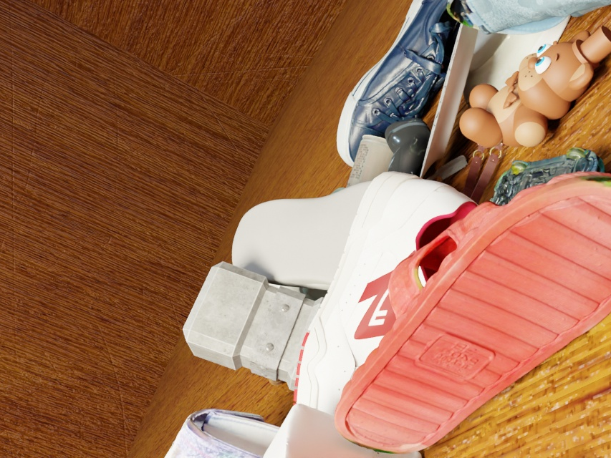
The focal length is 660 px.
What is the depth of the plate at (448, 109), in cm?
64.3
